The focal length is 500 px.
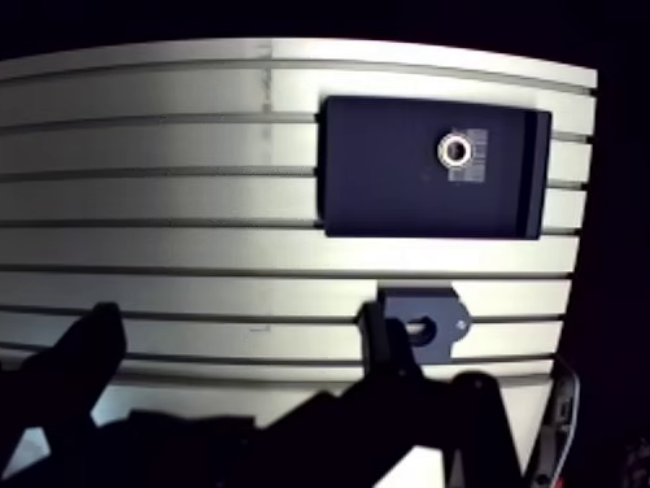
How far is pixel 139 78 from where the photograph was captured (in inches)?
16.62

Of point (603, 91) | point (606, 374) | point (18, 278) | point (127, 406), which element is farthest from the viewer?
point (606, 374)

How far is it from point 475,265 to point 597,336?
56.02 inches

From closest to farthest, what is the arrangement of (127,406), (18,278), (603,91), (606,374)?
(18,278) → (127,406) → (603,91) → (606,374)

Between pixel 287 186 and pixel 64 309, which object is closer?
pixel 287 186

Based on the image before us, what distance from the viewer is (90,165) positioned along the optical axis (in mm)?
443

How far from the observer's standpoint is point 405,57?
428 millimetres

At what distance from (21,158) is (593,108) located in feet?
1.93

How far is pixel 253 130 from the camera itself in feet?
1.45

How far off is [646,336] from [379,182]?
1716 millimetres

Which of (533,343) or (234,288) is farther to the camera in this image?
(533,343)

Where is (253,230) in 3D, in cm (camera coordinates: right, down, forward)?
(-6.8, -1.3, 47.0)

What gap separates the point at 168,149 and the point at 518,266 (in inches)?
14.49

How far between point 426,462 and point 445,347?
172 mm

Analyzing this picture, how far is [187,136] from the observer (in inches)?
17.38

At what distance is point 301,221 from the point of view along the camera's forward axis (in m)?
0.47

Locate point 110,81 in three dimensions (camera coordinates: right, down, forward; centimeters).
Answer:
(-20.2, -15.5, 42.1)

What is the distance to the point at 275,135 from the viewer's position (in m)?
0.45

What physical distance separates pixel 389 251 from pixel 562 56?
1213mm

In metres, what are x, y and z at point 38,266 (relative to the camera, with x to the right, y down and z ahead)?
(-0.311, 0.023, 0.474)

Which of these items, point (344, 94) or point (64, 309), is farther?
point (64, 309)

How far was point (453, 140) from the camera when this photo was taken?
43.6 centimetres

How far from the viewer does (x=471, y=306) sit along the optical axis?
1.653 feet
